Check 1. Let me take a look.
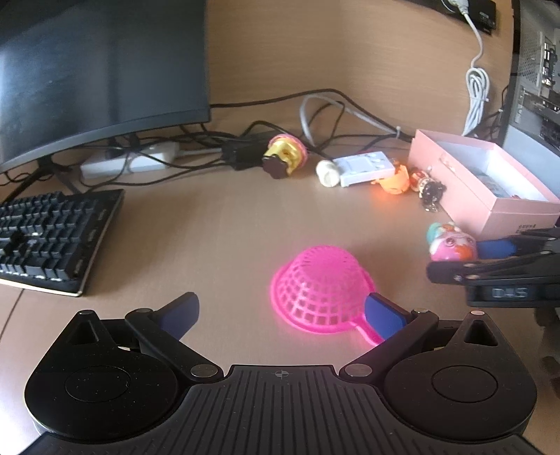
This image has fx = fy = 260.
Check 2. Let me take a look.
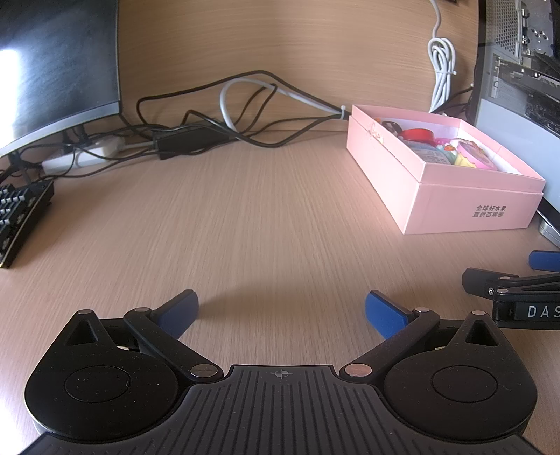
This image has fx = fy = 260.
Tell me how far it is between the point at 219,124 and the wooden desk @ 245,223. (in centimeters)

17.9 cm

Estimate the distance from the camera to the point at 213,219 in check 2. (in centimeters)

21.9 cm

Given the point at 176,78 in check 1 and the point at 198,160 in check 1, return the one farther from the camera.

the point at 198,160 in check 1

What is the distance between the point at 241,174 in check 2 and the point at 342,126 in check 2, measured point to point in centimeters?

22.4 cm

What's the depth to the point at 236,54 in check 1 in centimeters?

33.6 cm

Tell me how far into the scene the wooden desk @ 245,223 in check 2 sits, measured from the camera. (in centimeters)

21.4 cm

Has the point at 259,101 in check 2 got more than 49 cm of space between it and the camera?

no

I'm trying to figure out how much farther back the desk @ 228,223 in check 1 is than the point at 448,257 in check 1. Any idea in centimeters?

6.9 cm

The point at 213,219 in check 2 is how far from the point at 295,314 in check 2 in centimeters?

11.4 cm

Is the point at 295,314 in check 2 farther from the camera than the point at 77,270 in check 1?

no

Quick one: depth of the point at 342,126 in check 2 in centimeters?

40.9 cm

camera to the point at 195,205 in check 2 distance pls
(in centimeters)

23.7 cm

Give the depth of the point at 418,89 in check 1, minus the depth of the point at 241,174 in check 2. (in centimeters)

8.8 cm

